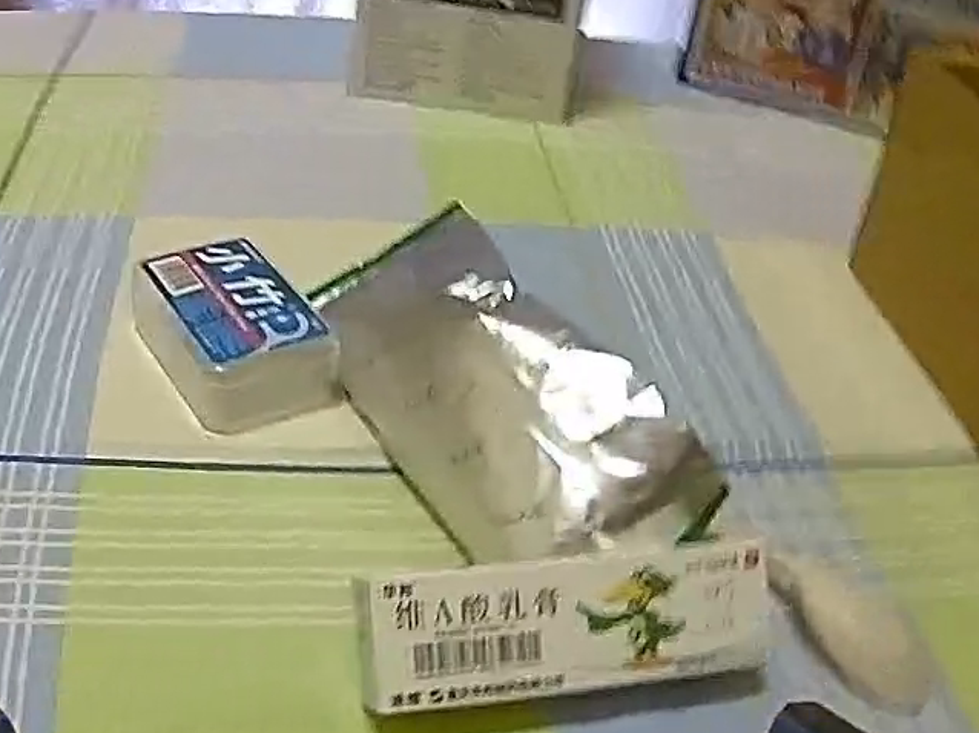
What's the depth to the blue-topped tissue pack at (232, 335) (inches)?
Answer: Roughly 16.4 inches from the viewpoint.
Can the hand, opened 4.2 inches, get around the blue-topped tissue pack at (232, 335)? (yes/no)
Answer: Yes.
